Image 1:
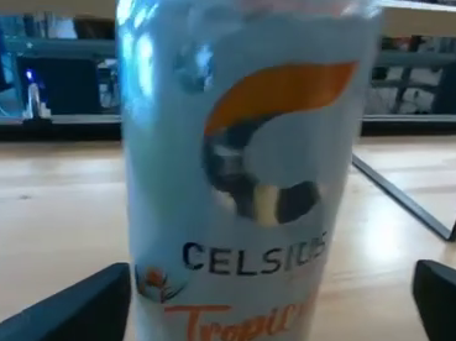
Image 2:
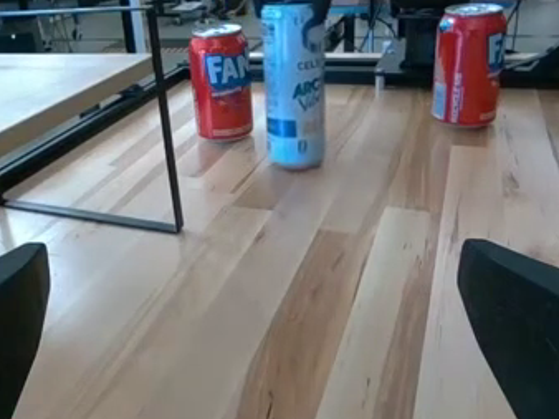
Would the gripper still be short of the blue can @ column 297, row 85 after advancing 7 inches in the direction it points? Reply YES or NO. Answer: YES
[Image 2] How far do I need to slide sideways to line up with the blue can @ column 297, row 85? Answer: Estimate: 2.8 inches right.
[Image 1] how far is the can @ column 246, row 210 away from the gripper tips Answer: The gap is 1.5 inches.
